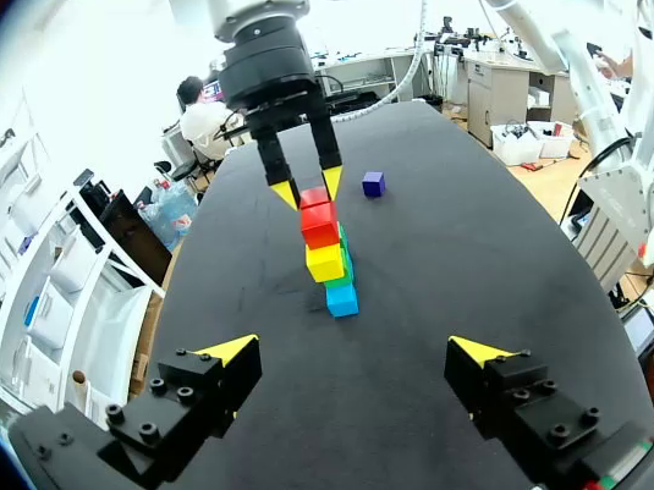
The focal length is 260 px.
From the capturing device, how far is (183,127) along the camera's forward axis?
1697mm

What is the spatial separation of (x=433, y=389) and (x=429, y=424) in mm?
38

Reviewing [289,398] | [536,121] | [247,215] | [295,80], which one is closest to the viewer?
[295,80]

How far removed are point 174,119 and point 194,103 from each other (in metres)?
1.169

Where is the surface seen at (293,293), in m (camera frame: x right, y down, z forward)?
(-0.045, 0.065, 0.339)

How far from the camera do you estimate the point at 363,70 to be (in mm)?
2389

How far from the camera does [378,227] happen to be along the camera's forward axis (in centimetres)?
37.9

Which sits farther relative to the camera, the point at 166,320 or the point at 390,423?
the point at 166,320

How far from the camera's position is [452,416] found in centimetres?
18.4

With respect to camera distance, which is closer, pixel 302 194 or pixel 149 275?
pixel 302 194

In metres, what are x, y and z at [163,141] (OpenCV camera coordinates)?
(-1.849, -1.138, 2.272)

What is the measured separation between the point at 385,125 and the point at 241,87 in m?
0.573

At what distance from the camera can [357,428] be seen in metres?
0.204

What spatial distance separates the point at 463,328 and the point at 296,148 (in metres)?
0.591

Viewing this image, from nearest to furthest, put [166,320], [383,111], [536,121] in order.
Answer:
[166,320] → [383,111] → [536,121]

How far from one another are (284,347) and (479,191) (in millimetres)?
388

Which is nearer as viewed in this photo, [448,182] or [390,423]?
[390,423]

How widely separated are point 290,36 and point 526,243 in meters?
0.376

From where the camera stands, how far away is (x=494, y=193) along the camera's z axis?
0.362m

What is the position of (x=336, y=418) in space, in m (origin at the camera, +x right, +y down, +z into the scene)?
(0.006, 0.174, 0.216)

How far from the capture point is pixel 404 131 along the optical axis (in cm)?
58.0

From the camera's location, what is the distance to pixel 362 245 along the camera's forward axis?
36.5cm

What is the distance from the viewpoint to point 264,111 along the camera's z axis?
21.0cm
